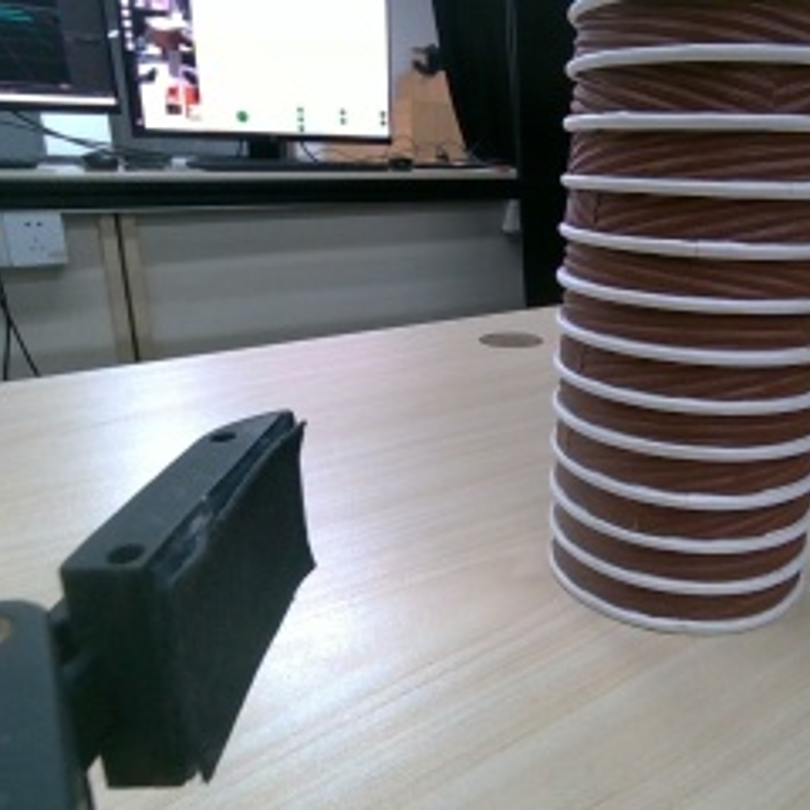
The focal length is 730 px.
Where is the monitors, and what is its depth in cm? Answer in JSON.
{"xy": [254, 69], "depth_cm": 160.5}
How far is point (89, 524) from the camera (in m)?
0.278
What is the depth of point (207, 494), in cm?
7.6
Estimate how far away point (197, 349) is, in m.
1.413
